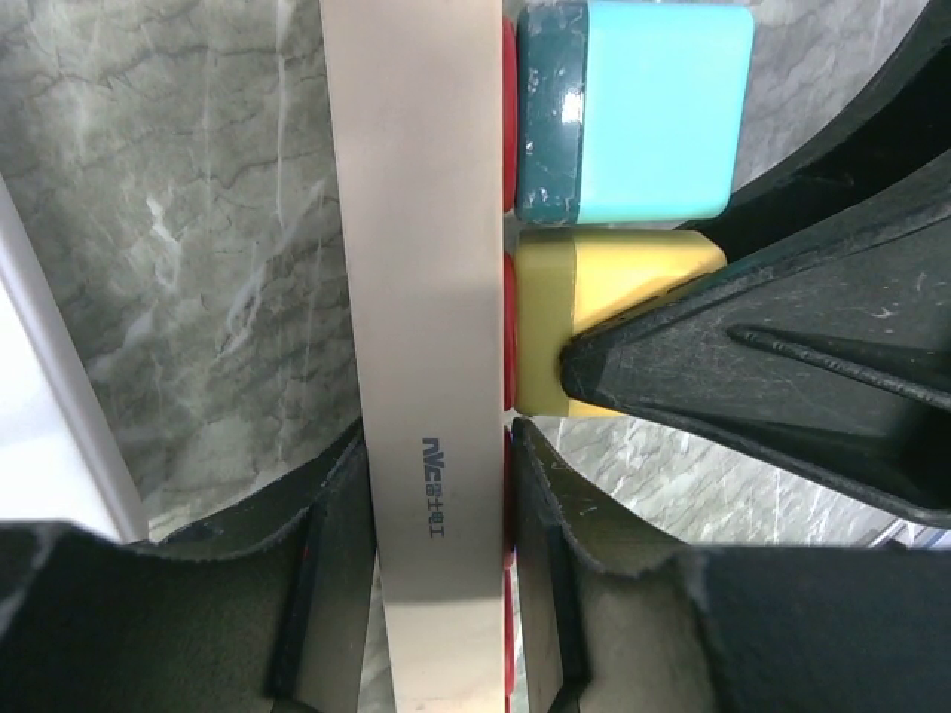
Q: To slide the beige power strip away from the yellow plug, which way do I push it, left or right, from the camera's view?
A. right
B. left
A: B
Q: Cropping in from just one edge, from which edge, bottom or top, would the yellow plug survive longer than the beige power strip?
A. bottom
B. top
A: B
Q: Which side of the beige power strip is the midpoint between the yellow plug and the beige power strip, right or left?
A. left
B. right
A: B
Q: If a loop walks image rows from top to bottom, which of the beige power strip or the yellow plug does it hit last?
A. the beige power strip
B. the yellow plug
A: B
